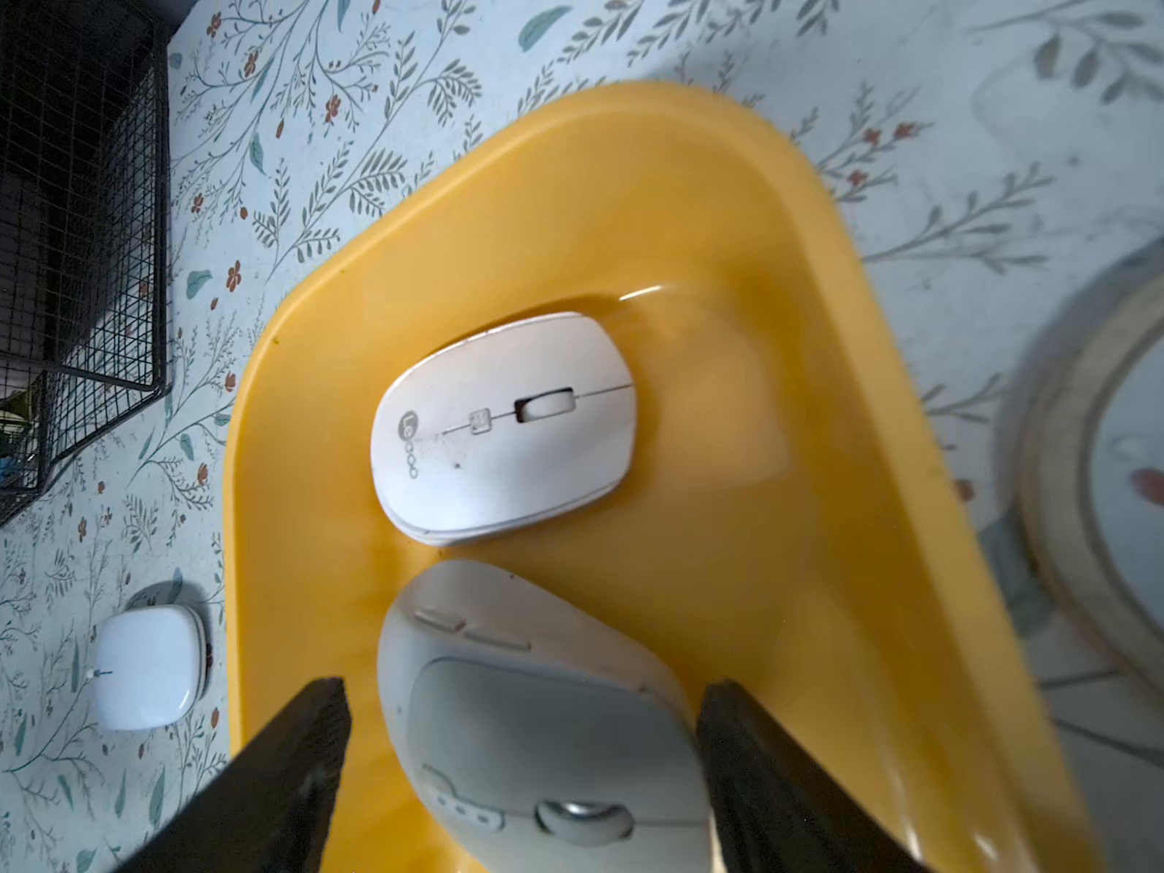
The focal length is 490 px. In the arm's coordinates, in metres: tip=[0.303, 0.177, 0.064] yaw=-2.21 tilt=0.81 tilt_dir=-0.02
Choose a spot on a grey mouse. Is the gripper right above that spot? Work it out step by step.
Grey mouse: pixel (530, 740)
Where the gripper would land: (548, 694)
Offset right in the picture ≈ -0.003 m
Offset up in the picture ≈ -0.009 m
Picture right, in the arm's axes = (cos(yaw), sin(yaw)) = (cos(-2.21), sin(-2.21)) = (-0.597, -0.803)
Picture up, in the arm's axes = (-sin(yaw), cos(yaw)) = (0.803, -0.597)
Move = offset right × picture right + offset up × picture up = -0.003 × (-0.597, -0.803) + (-0.009) × (0.803, -0.597) = (-0.005, 0.008) m
New position = tip + move = (0.303, 0.177) + (-0.005, 0.008) = (0.298, 0.185) m
Length of the move = √((-0.005)² + 0.008²) = 0.009 m
Lined up (within 0.02 m)? 0.009 < 0.02, so yes
